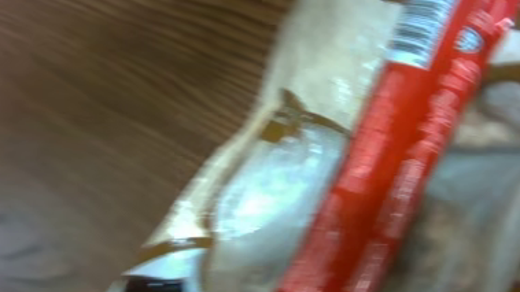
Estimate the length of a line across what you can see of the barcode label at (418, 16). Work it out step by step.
Physical span ~ 1.4 cm
Opposite edges: (402, 12), (446, 24)
Span in the image = sqrt((446 - 402)**2 + (24 - 12)**2) = 46 px
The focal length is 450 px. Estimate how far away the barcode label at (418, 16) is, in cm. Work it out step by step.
Depth = focal length * physical span / span in the image = 450 * 1.4 / 46 = 13.7 cm
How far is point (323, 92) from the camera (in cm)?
16.5
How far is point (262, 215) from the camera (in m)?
0.173
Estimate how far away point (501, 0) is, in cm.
13.7
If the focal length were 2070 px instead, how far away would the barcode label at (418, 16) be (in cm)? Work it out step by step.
Depth = focal length * physical span / span in the image = 2070 * 1.4 / 46 = 63.0 cm
